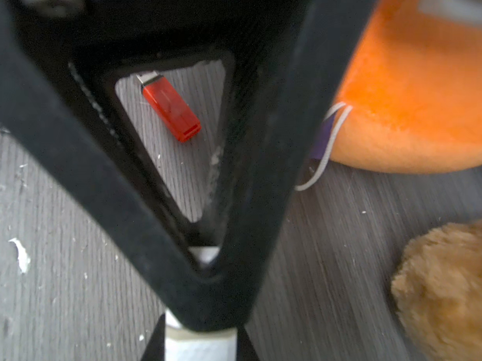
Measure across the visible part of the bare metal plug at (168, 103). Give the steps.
Physical size ≈ 1.8 cm
Edges: (156, 113), (180, 95)
Size in the image = sqrt((180 - 156)^2 + (113 - 95)^2) = 30 px
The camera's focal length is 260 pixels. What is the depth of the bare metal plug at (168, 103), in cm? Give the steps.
Distance from the camera = focal length * physical size / size in the image = 260 * 1.8 / 30 = 15.6 cm
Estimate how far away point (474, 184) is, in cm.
20.2
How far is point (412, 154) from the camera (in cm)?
11.4
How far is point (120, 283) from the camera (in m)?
0.125
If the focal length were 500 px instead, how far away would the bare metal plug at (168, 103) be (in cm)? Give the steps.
Distance from the camera = focal length * physical size / size in the image = 500 * 1.8 / 30 = 30.0 cm
